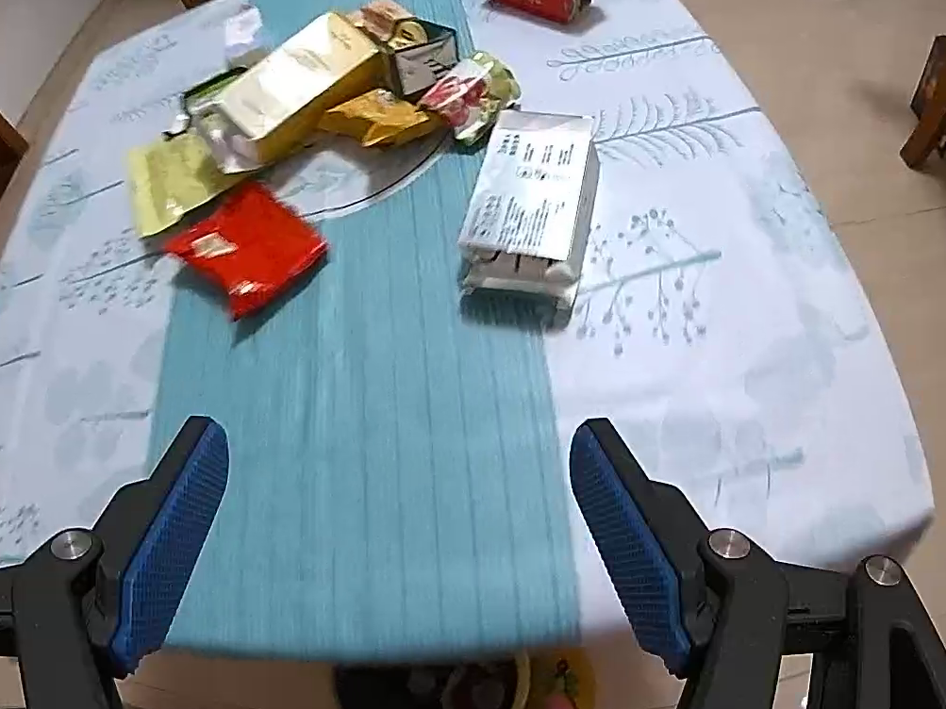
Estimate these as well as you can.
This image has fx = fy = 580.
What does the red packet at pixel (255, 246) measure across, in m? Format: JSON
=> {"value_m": 0.071}
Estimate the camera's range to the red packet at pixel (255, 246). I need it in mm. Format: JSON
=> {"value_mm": 380}
